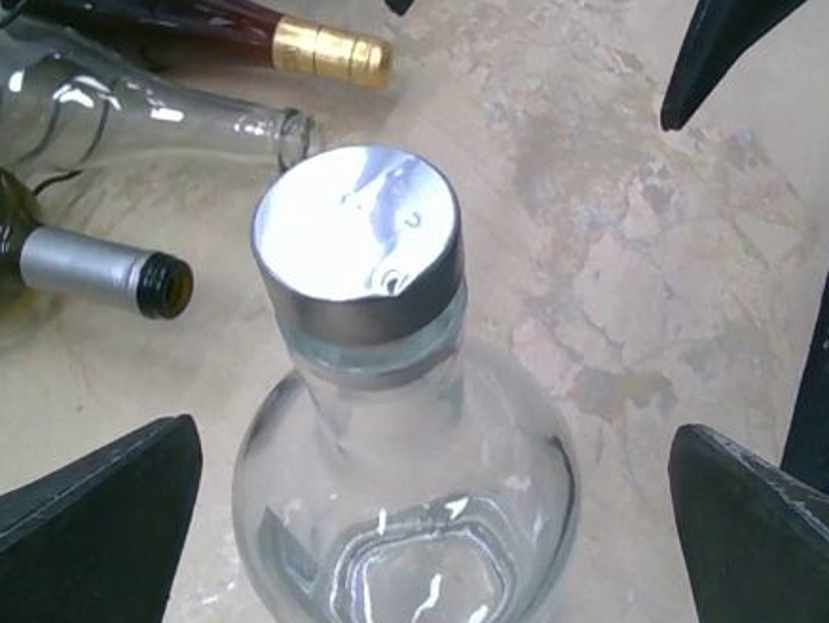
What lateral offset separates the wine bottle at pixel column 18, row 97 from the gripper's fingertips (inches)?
8.6 in left.
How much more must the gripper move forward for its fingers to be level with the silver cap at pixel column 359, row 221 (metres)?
Roughly 0.013 m.
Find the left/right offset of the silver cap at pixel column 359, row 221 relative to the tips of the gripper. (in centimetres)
1.0 cm left.
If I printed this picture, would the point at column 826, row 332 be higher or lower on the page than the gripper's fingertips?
Higher.
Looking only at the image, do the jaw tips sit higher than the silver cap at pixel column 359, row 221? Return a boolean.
False.
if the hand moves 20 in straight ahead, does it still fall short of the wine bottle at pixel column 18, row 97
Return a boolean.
False
